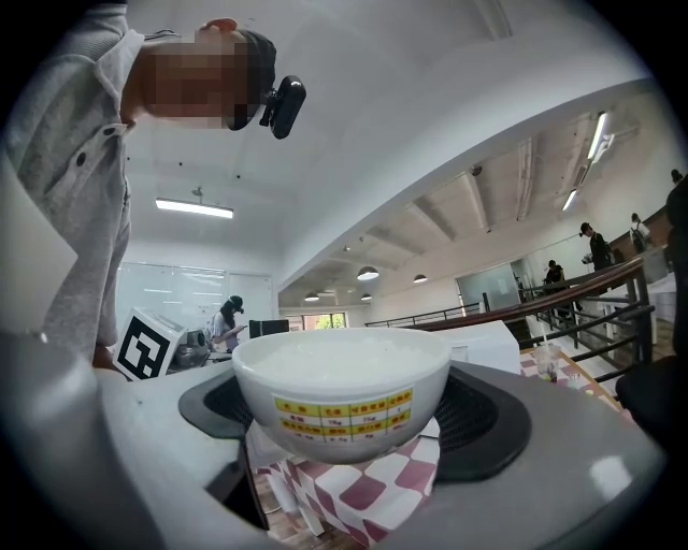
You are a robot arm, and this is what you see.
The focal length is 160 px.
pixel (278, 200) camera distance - 3.07 m
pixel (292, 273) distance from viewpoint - 3.06 m
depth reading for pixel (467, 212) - 4.09 m
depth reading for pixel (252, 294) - 3.21 m
